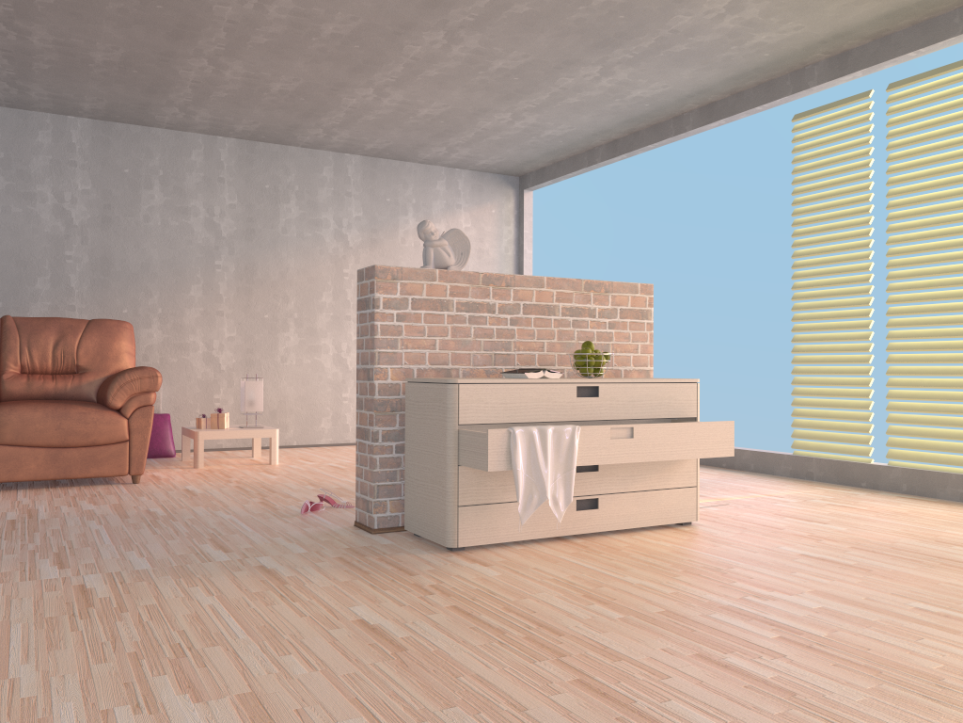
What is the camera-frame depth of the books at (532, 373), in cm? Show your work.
Opposite edges: (502, 373), (562, 373)
True size across the view ≈ 23.9 cm
Size in the image = 562 - 502 = 60 px
Focal length ≈ 830 px
Distance = focal length × true size / size in the image = 830 × 23.9 / 60 = 330.6 cm
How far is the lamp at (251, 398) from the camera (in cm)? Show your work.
Opposite edges: (252, 377), (251, 426)
True size across the view ≈ 34.5 cm
Size in the image = √((252 - 251)² + (426 - 377)²) = 49 px
Distance = focal length × true size / size in the image = 830 × 34.5 / 49 = 584.4 cm
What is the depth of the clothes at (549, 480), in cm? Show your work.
Opposite edges: (558, 425), (558, 523)
True size across the view ≈ 34.1 cm
Size in the image = 523 - 425 = 98 px
Distance = focal length × true size / size in the image = 830 × 34.1 / 98 = 288.8 cm
